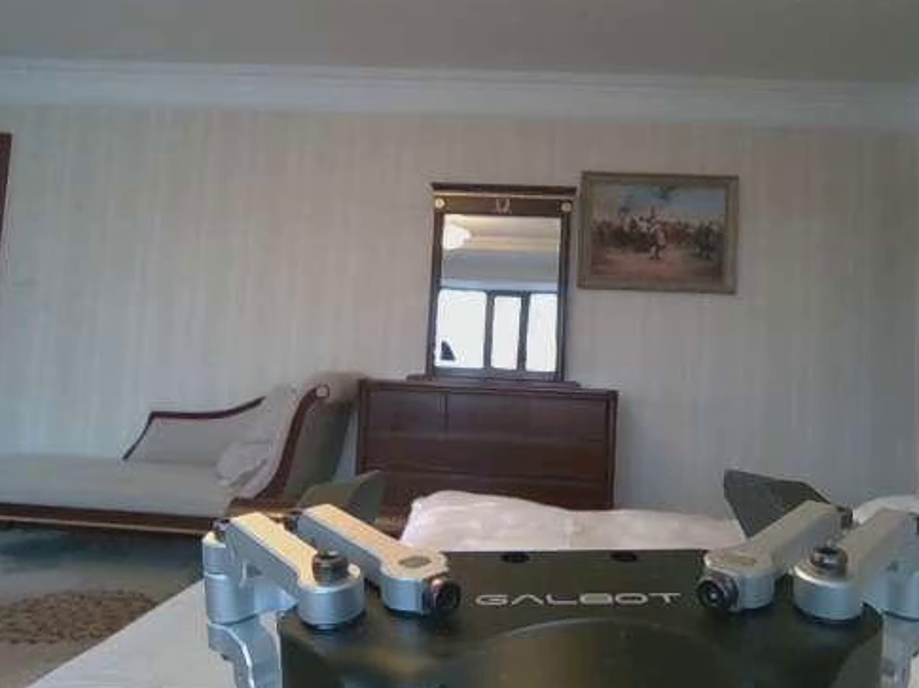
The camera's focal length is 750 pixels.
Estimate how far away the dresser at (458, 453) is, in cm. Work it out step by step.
Physical size ≈ 113.4 cm
Edge pixels: (357, 453), (612, 453)
Size in the image = 612 - 357 = 255 px
Depth = focal length · physical size / size in the image = 750 · 113.4 / 255 = 333.5 cm
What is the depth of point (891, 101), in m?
3.803
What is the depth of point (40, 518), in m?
3.101
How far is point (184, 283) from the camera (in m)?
3.877
